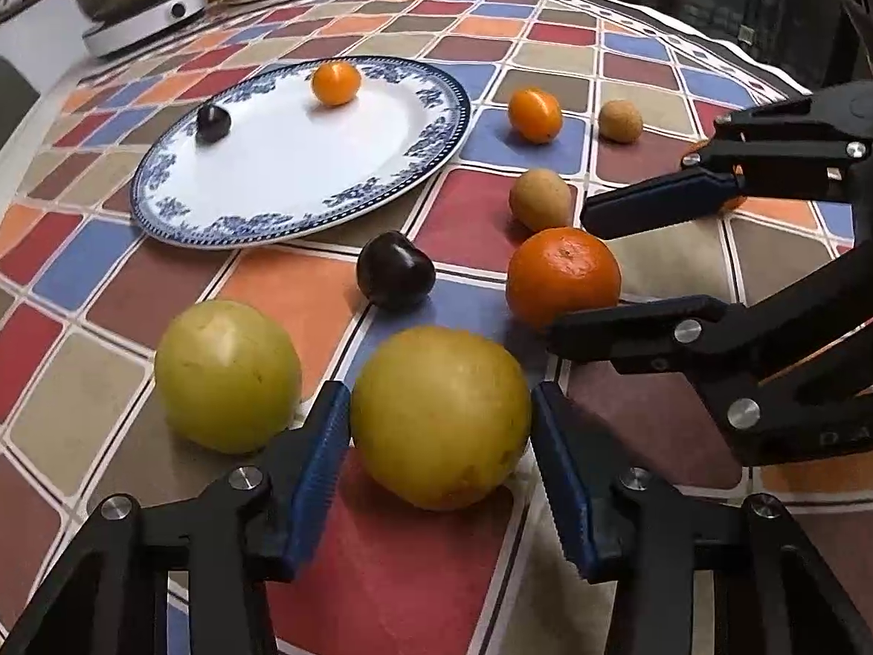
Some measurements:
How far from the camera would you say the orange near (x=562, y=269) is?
5.5 in
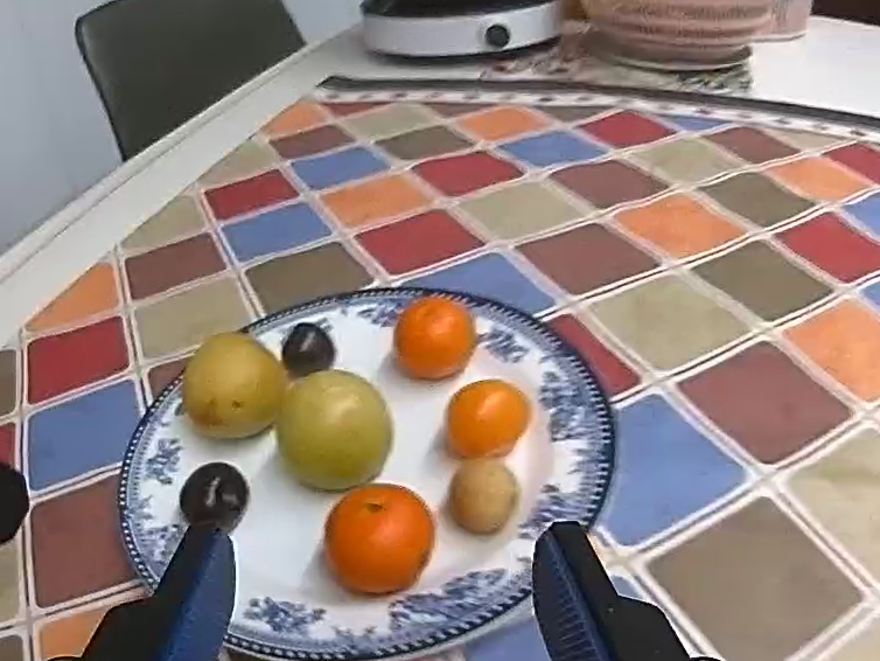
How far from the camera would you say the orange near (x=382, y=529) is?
9.5 in
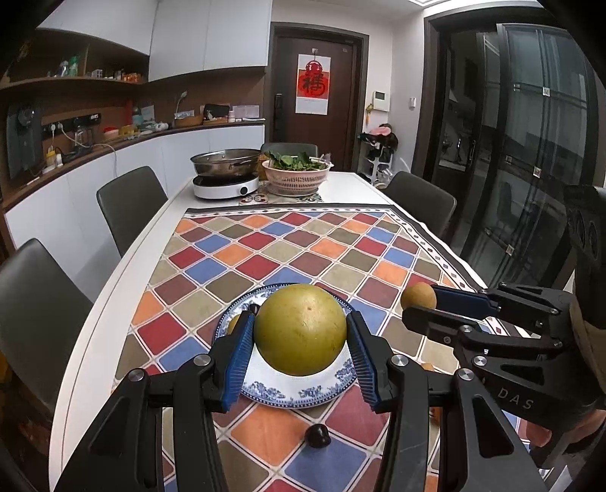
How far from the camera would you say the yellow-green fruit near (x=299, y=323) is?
3.7 in
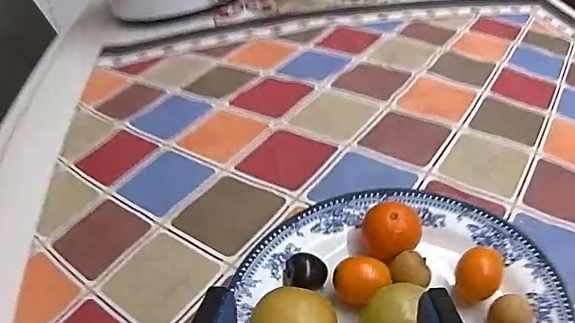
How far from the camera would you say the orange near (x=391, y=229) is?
11.2 in
